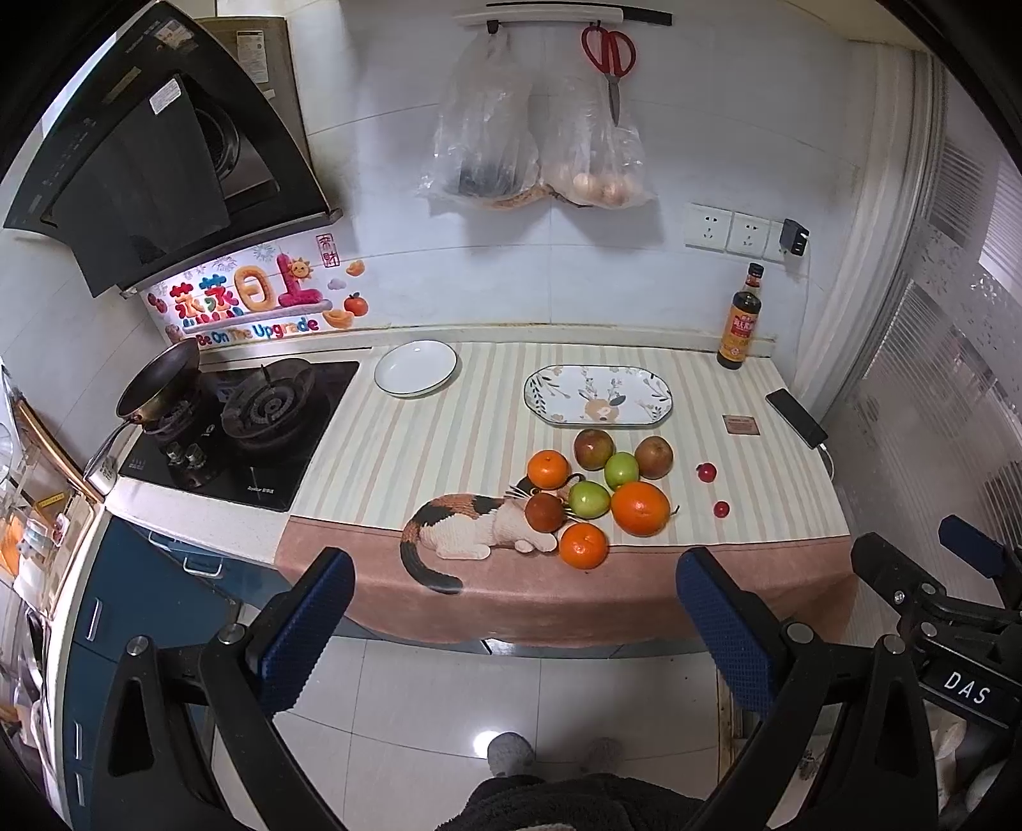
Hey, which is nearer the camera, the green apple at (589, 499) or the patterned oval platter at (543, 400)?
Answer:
I'd say the green apple.
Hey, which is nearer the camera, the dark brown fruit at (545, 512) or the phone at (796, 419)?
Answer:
I'd say the dark brown fruit.
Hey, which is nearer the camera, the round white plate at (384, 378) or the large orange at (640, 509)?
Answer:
I'd say the large orange.
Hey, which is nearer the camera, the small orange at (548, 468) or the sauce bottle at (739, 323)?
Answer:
I'd say the small orange.
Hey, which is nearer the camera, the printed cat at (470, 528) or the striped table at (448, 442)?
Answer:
I'd say the printed cat.
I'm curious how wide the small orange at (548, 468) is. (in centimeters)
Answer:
Close to 6.4 cm.
